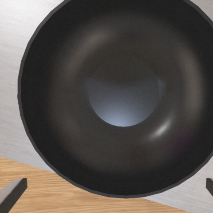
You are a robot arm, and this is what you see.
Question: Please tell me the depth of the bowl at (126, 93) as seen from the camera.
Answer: 25.2 centimetres.

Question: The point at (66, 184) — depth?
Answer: 27.4 centimetres.

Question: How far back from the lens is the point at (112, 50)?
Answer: 24.6 centimetres.

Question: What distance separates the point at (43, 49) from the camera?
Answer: 21.7 centimetres.

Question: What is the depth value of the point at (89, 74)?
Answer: 25.1 centimetres.

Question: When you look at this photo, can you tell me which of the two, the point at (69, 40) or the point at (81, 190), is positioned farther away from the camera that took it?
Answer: The point at (81, 190).

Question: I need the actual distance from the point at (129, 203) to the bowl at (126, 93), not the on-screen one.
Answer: 12.9 centimetres.

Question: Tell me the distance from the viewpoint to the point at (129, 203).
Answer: 27.3 centimetres.

